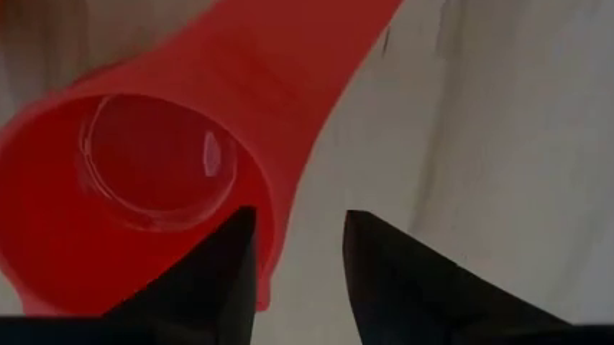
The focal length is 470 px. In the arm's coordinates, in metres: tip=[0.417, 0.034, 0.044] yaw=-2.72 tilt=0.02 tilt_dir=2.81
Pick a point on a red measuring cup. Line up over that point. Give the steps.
Red measuring cup: pixel (135, 193)
Spot straight below the gripper: (299, 187)
Error right in the picture ≈ -0.053 m
Error up in the picture ≈ -0.011 m
Picture right, in the arm's axes = (cos(yaw), sin(yaw)) = (cos(-2.72), sin(-2.72)) = (-0.912, -0.409)
Picture up, in the arm's axes = (-sin(yaw), cos(yaw)) = (0.409, -0.912)
Move = error right × picture right + error up × picture up = -0.053 × (-0.912, -0.409) + (-0.011) × (0.409, -0.912) = (0.044, 0.032) m
Goal = tip + move = (0.417, 0.034) + (0.044, 0.032) = (0.461, 0.066) m
Length of the move = √(0.044² + 0.032²) = 0.054 m
Lined up already (within 0.02 m)? 0.054 ≥ 0.02, so no
